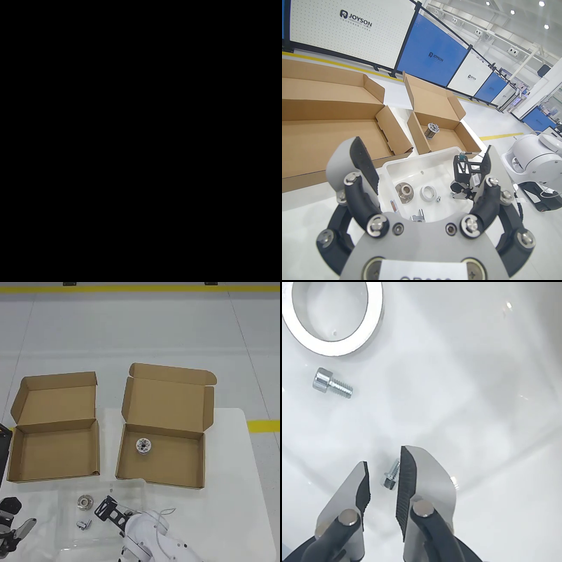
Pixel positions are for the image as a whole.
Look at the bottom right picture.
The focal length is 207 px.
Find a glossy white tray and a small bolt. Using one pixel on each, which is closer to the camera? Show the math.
Glossy white tray: at (509, 399), depth ≈ 12.9 cm
Small bolt: at (391, 476), depth ≈ 15.8 cm
Depths: 12.9 < 15.8
Answer: glossy white tray
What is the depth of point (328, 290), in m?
0.111
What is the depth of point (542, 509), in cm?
16.4
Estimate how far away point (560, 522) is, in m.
0.168
